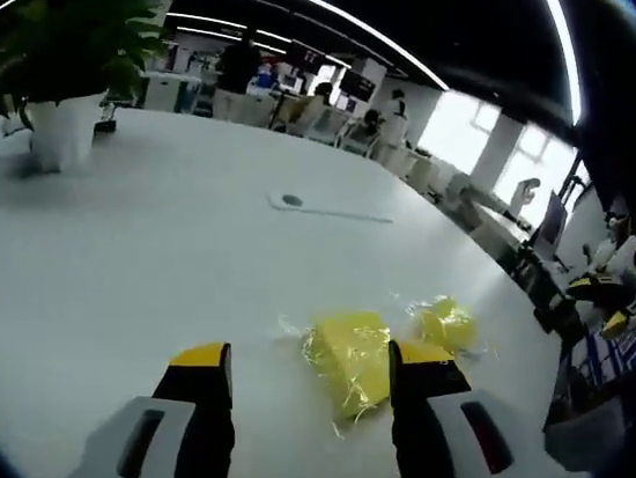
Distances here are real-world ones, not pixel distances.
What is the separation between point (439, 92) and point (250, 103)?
464.7 cm

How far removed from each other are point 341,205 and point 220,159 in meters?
0.291

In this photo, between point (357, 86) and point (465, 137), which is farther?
point (465, 137)

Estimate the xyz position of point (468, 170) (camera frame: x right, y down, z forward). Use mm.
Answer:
(3103, -1364, 4188)

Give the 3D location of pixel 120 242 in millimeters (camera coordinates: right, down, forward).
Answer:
(-223, 6, 212)

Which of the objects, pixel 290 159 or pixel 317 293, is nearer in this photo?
pixel 317 293

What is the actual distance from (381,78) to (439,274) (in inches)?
270.71

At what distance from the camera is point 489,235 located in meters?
1.937

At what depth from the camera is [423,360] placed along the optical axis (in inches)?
3.00

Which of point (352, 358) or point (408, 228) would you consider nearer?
point (352, 358)

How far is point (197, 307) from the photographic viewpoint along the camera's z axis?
203 mm

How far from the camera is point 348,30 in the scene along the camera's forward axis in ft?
12.679

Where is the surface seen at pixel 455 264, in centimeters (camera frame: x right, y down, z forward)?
(33.0, 6.3, 52.2)

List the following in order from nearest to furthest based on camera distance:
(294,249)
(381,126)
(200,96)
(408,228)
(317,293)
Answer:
1. (317,293)
2. (294,249)
3. (408,228)
4. (200,96)
5. (381,126)

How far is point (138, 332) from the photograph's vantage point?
0.153 metres

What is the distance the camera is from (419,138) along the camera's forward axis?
504.6 cm

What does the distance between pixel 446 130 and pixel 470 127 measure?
0.571 metres

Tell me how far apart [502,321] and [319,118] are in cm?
247.7

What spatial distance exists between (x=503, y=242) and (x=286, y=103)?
10.032ft

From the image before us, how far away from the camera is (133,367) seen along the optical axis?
0.421ft

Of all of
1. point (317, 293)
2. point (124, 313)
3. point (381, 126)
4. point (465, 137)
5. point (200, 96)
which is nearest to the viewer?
point (124, 313)

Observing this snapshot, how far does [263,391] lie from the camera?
16.5 centimetres

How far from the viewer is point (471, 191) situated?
403.9 centimetres
